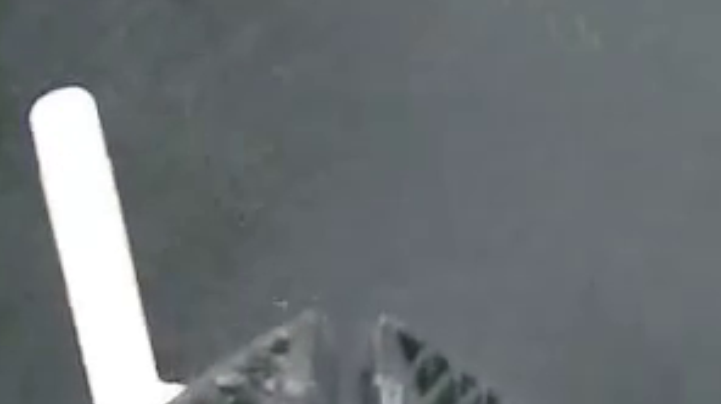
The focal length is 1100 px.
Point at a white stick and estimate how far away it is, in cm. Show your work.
Position in the image: (66, 125)
Opposite edges: (65, 271), (130, 253)
Span in the image = √((130 - 65)² + (271 - 253)²) = 67 px
True span ≈ 1.4 cm
Distance from the camera = focal length · true span / span in the image = 1100 · 1.4 / 67 = 23.0 cm
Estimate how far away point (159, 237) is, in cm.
24.1
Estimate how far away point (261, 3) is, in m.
0.254
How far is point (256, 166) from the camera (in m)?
0.249
